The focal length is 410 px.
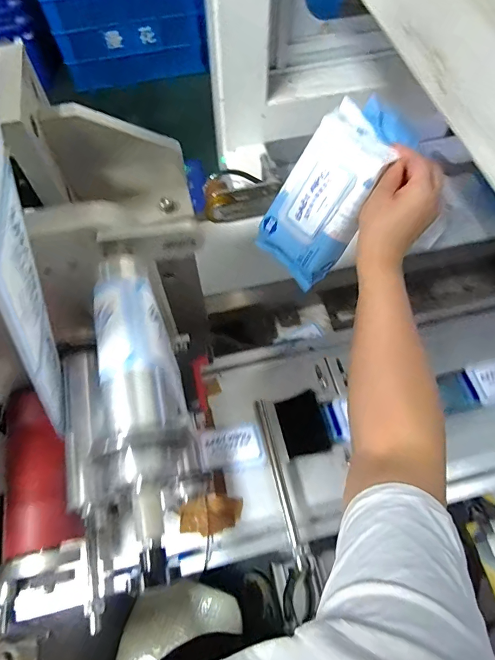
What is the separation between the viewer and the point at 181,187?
0.442m

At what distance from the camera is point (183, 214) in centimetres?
44.4

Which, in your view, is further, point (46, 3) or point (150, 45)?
point (150, 45)

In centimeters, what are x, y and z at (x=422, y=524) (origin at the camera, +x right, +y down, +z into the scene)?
(11.7, 13.0, 27.4)

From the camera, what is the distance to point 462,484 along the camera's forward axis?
1.785 feet

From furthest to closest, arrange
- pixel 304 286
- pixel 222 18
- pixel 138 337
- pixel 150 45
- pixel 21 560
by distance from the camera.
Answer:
1. pixel 150 45
2. pixel 222 18
3. pixel 304 286
4. pixel 21 560
5. pixel 138 337

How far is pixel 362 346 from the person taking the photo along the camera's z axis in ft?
1.302

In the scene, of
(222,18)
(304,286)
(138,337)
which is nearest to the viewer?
(138,337)

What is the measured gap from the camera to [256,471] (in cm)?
52.6

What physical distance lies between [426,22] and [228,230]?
59.3 centimetres

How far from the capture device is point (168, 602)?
104.0 centimetres

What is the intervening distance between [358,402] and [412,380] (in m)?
0.052

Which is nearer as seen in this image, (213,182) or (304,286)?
(304,286)

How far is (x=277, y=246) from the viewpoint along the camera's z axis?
0.507m

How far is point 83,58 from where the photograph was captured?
2220 mm

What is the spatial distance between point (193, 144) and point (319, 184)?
8.187 ft

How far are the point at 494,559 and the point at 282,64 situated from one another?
38.31 inches

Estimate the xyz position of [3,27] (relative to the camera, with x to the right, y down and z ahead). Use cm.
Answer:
(-118.5, -146.9, 199.2)

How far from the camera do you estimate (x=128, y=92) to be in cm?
242.3

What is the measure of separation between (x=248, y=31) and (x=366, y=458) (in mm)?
749

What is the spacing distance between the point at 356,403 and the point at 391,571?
16.2 centimetres

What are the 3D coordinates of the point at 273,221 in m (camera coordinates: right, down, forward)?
(0.032, -0.133, 0.503)

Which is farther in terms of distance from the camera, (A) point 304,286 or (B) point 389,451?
(A) point 304,286
